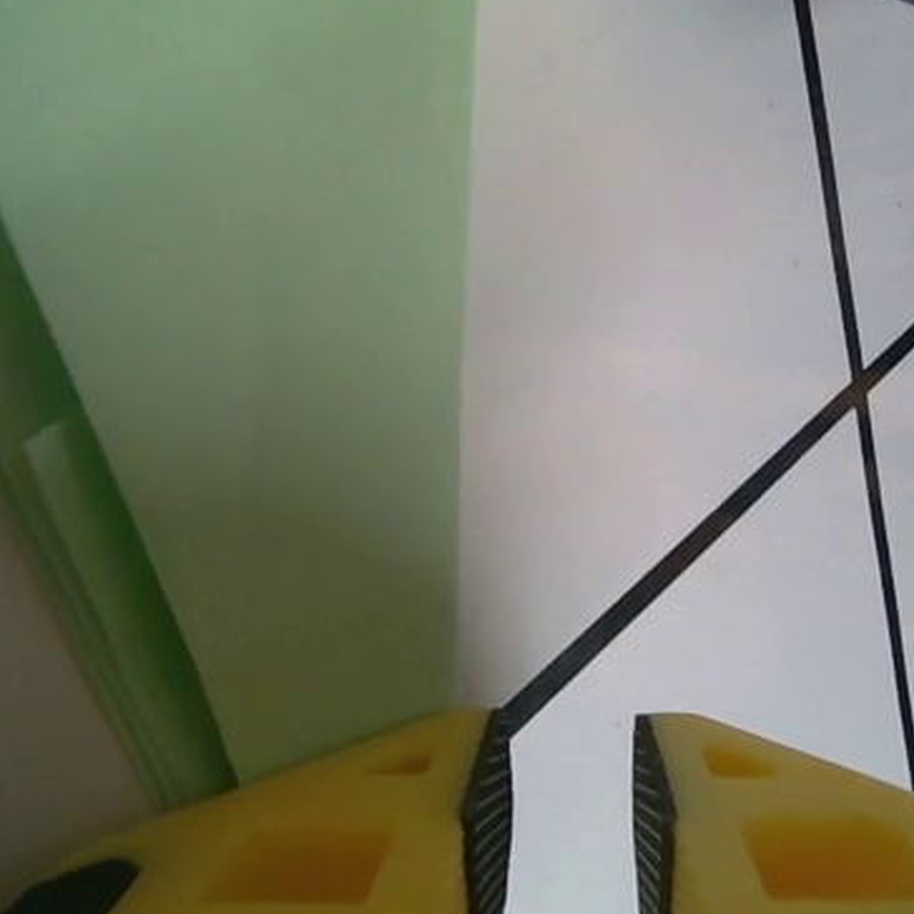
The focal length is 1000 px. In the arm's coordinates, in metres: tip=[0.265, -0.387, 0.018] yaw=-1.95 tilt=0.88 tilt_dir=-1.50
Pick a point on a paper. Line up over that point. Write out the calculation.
Paper: at (184, 214)
Spot straight below the gripper: (490, 721)
Error right in the image ≈ -0.030 m
Error up in the image ≈ 0.049 m
Image right, in the arm's axes = (cos(yaw), sin(yaw)) = (cos(-1.95), sin(-1.95)) = (-0.370, -0.929)
Image up, in the arm's axes = (-sin(yaw), cos(yaw)) = (0.929, -0.370)
Move = error right · image right + error up · image up = -0.030 · (-0.370, -0.929) + 0.049 · (0.929, -0.370) = (0.057, 0.010) m
Goal = tip + move = (0.265, -0.387) + (0.057, 0.010) = (0.322, -0.377) m
Length of the move = √(0.057² + 0.010²) = 0.058 m
Lined up before the move (within 0.02 m)? 0.058 ≥ 0.02, so no
